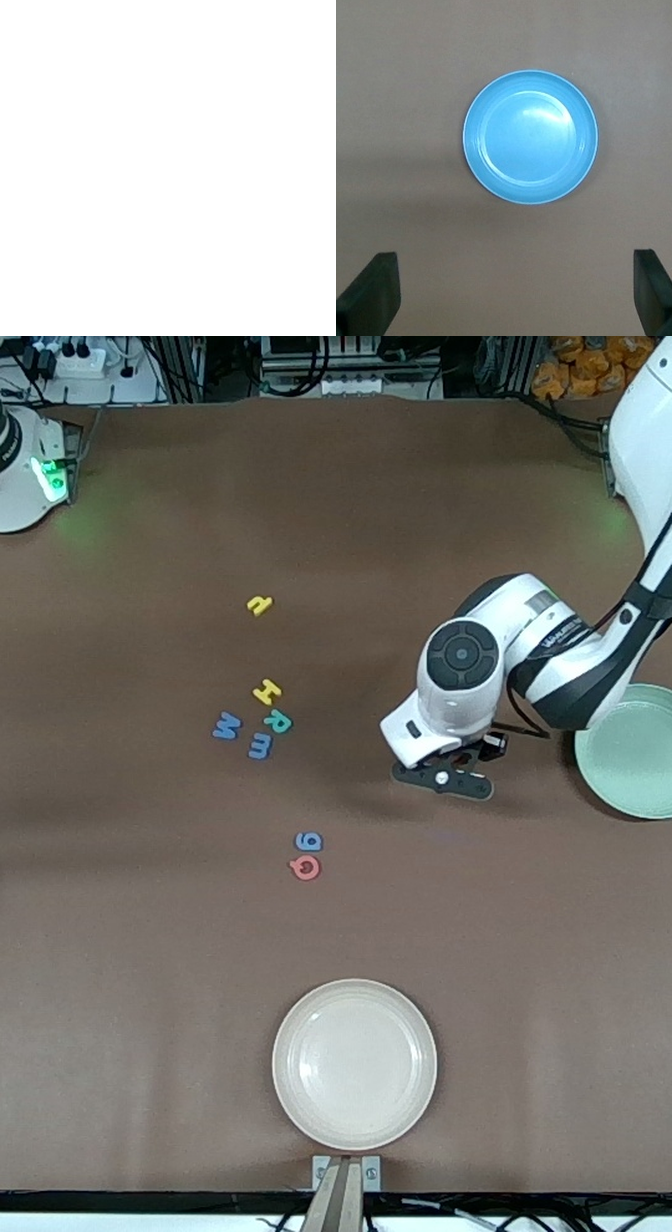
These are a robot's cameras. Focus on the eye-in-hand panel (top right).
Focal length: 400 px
[request] Along the line the hand is pointing, how far ahead of the fingertips does the blue plate seen at (x=530, y=137) lie (inches)? No need to be exact.
[reply] approximately 17 inches
[request] Is the gripper lined up with the blue plate seen at (x=530, y=137) to within 0.6 inches? Yes or no?
[reply] no
